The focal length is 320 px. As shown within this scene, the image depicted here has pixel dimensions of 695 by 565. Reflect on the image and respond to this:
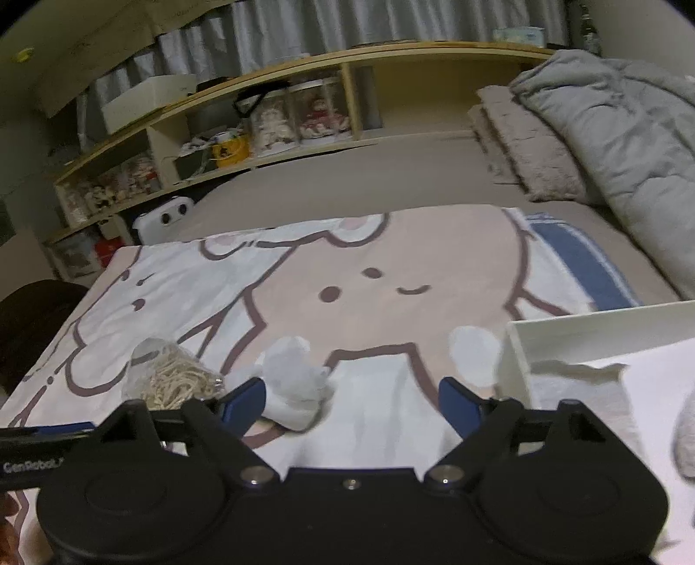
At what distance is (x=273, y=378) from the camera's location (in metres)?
0.220

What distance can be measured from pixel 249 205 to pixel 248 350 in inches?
18.26

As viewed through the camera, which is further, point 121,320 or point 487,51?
point 487,51

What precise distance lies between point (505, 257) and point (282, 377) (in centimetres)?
26.3

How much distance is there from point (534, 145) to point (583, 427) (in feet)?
2.080

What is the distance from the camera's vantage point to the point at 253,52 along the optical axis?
0.930m

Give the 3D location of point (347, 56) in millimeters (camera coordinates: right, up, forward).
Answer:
(-20, 680, 715)

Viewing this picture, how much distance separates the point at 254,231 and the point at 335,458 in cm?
39.2

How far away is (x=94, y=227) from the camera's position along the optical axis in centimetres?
115.0

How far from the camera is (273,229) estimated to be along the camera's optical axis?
480 millimetres

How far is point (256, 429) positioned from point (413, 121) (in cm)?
115.1

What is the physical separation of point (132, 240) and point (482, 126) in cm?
139.5

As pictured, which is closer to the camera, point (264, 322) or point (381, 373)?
point (381, 373)

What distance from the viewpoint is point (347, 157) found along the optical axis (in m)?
0.807

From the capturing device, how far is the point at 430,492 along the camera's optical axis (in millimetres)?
51

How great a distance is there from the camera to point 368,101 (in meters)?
1.031

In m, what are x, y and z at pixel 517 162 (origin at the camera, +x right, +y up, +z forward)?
(0.324, 0.274, 0.540)

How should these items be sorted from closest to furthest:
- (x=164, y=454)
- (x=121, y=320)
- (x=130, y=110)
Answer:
(x=164, y=454) < (x=121, y=320) < (x=130, y=110)

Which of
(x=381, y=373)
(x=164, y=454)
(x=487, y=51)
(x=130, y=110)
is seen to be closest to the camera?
(x=164, y=454)

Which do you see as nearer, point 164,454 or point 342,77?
point 164,454

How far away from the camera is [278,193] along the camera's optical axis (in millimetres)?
680

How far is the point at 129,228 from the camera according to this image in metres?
1.115

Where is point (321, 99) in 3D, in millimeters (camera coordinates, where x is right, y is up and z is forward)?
(-106, 639, 884)
